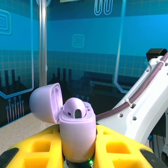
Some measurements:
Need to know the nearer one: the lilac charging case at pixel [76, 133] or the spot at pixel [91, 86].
The lilac charging case at pixel [76, 133]

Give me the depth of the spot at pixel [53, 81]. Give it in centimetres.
Approx. 94.3 centimetres

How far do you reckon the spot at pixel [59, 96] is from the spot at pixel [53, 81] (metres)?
Approx. 0.876 metres

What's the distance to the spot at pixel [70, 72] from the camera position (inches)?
Approx. 34.6 inches

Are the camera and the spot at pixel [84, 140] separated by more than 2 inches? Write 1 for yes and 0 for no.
1

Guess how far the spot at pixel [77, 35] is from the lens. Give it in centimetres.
Approx. 81.2 centimetres

